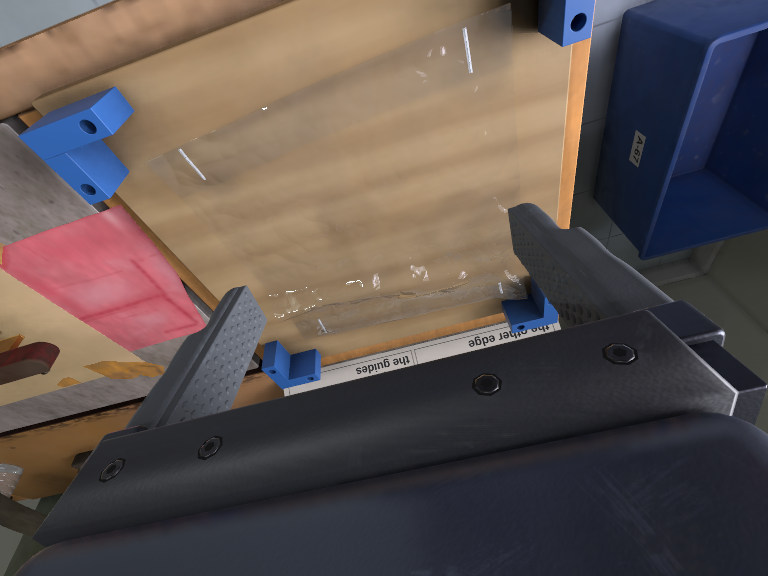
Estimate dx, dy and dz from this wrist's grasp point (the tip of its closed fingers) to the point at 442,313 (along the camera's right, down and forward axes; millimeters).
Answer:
(79, 42, 328)

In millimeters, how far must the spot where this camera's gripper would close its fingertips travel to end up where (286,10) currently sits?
200

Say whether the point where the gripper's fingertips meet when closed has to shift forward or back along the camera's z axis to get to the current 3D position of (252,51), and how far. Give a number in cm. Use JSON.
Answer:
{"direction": "forward", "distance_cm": 9.8}

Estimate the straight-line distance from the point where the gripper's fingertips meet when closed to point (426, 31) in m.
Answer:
0.198

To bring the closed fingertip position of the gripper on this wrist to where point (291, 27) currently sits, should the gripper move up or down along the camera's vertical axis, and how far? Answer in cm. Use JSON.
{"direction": "up", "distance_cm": 16.5}

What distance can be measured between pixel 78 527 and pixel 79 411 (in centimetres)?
71.7

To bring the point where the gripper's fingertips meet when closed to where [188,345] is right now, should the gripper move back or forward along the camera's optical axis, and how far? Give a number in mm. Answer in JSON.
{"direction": "back", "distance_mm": 29}

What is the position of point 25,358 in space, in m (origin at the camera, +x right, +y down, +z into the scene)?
(-0.363, 0.071, 0.374)

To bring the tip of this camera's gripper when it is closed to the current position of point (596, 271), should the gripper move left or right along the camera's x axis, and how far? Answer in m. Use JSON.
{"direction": "right", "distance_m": 0.057}

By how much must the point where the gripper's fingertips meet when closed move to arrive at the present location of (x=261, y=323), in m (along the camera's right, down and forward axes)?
(-0.051, 0.024, 0.006)

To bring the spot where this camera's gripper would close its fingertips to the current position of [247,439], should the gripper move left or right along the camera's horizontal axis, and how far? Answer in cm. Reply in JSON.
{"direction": "left", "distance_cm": 2.2}

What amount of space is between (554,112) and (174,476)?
0.348 m

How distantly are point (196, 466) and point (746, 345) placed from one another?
1.856 meters

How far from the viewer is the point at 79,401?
0.579 meters

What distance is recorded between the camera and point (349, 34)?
0.252m

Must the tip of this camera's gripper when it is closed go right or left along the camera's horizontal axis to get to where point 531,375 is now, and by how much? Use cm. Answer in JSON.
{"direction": "right", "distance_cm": 2.6}

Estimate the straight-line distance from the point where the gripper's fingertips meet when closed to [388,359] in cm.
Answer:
41.5

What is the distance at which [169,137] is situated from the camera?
28.9 cm

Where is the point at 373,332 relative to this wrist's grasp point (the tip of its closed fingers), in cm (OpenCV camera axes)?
(-1.2, 6.8, 34.2)

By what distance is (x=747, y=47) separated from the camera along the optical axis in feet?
3.311
